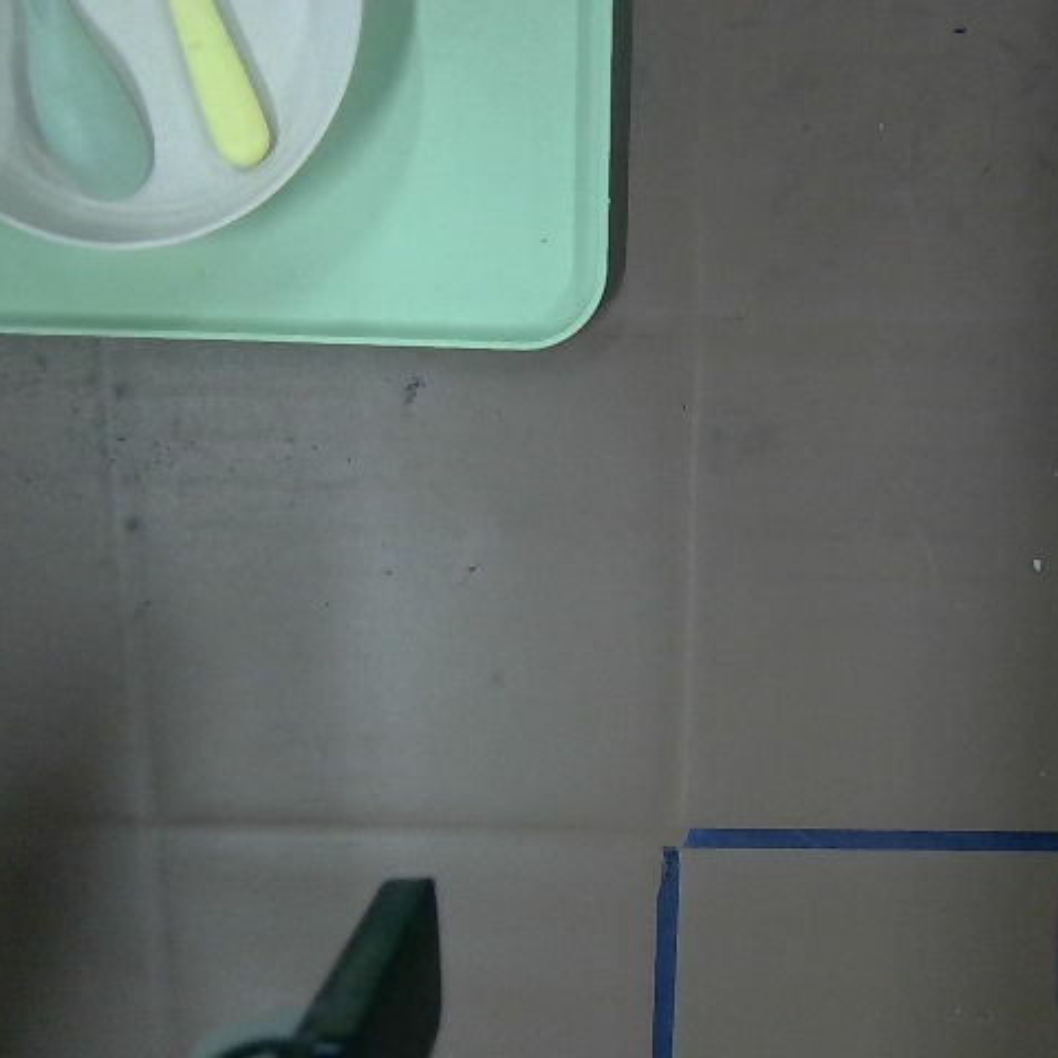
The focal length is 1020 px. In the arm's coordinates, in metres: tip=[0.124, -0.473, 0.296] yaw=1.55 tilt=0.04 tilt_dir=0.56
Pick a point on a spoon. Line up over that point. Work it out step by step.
Spoon: pixel (93, 126)
Where the gripper would land: (686, 573)
Offset right in the image: about -0.235 m
Offset up in the image: about 0.190 m
Image right, in the arm's axes = (cos(yaw), sin(yaw)) = (cos(1.55), sin(1.55)) = (0.021, 1.000)
Image up, in the arm's axes = (-sin(yaw), cos(yaw)) = (-1.000, 0.021)
Move = offset right * image right + offset up * image up = -0.235 * (0.021, 1.000) + 0.190 * (-1.000, 0.021) = (-0.195, -0.231) m
New position = tip + move = (0.124, -0.473) + (-0.195, -0.231) = (-0.071, -0.704) m
Distance to move = sqrt((-0.195)^2 + (-0.231)^2) = 0.302 m
Already lined up (within 0.02 m)? 0.302 >= 0.02, so no
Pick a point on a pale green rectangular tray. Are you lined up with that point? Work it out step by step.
Pale green rectangular tray: pixel (446, 219)
Where the gripper would land: (686, 573)
Offset right in the image: about -0.096 m
Offset up in the image: about 0.152 m
Image right, in the arm's axes = (cos(yaw), sin(yaw)) = (cos(1.55), sin(1.55)) = (0.021, 1.000)
Image up, in the arm's axes = (-sin(yaw), cos(yaw)) = (-1.000, 0.021)
Move = offset right * image right + offset up * image up = -0.096 * (0.021, 1.000) + 0.152 * (-1.000, 0.021) = (-0.154, -0.093) m
New position = tip + move = (0.124, -0.473) + (-0.154, -0.093) = (-0.030, -0.566) m
Distance to move = sqrt((-0.154)^2 + (-0.093)^2) = 0.180 m
Lined up (within 0.02 m)? 0.180 >= 0.02, so no
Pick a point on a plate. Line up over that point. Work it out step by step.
Plate: pixel (298, 45)
Where the gripper would land: (686, 573)
Offset right in the image: about -0.151 m
Offset up in the image: about 0.219 m
Image right, in the arm's axes = (cos(yaw), sin(yaw)) = (cos(1.55), sin(1.55)) = (0.021, 1.000)
Image up, in the arm's axes = (-sin(yaw), cos(yaw)) = (-1.000, 0.021)
Move = offset right * image right + offset up * image up = -0.151 * (0.021, 1.000) + 0.219 * (-1.000, 0.021) = (-0.222, -0.146) m
New position = tip + move = (0.124, -0.473) + (-0.222, -0.146) = (-0.098, -0.619) m
Distance to move = sqrt((-0.222)^2 + (-0.146)^2) = 0.266 m
Already lined up (within 0.02 m)? 0.266 >= 0.02, so no
